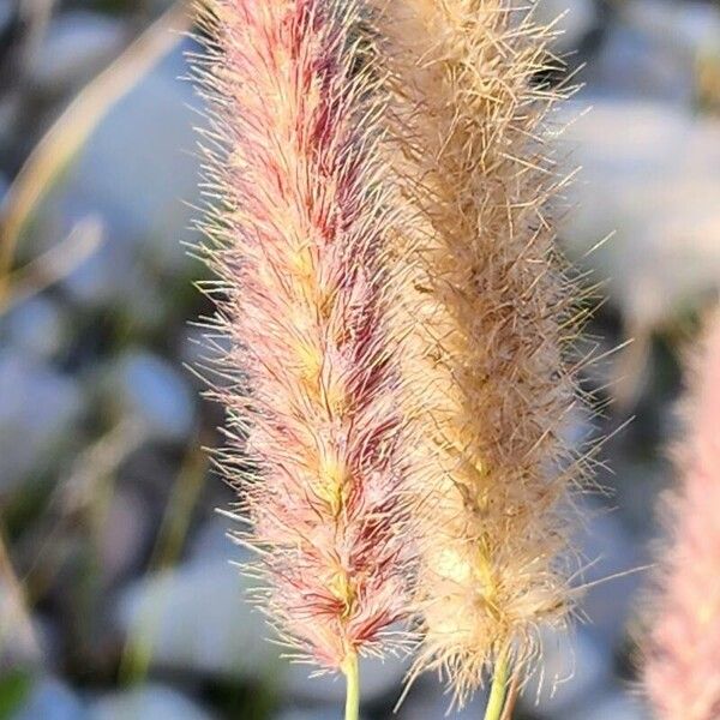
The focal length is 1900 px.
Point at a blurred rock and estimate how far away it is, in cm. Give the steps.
Position in the image: (144, 166)
Edge pixels: (137, 257), (163, 60)
Size in the image = sqrt((163 - 137)**2 + (257 - 60)**2) = 199 px
Physical size ~ 4.5 cm
Distance from the camera = focal length * physical size / size in the image = 1900 * 4.5 / 199 = 43.0 cm
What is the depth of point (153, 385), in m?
0.41
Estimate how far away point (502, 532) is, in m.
0.25
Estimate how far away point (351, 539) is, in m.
0.24
